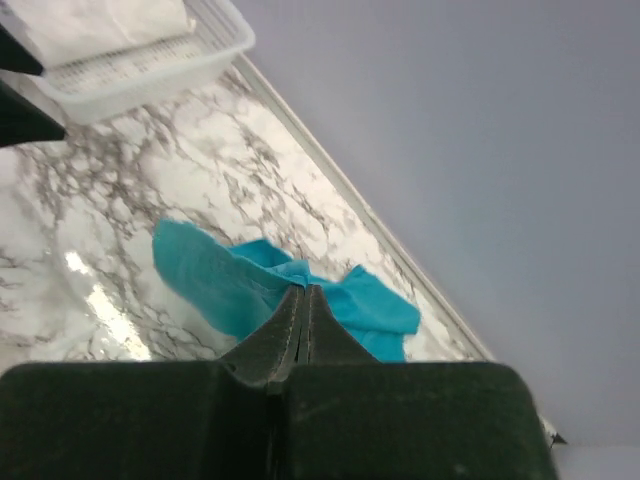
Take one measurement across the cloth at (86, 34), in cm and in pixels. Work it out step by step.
Actual span ≈ 24.1 cm
Edges: (26, 34), (182, 34)
Span in pixels = 182 − 26 = 156 px
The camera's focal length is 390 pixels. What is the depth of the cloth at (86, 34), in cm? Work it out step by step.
Depth = focal length × actual span / span in pixels = 390 × 24.1 / 156 = 60.2 cm
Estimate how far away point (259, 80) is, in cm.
77.7
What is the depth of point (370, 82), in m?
0.619
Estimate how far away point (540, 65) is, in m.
0.446
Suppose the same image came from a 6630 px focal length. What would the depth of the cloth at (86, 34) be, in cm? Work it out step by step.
Depth = focal length × actual span / span in pixels = 6630 × 24.1 / 156 = 1024.2 cm
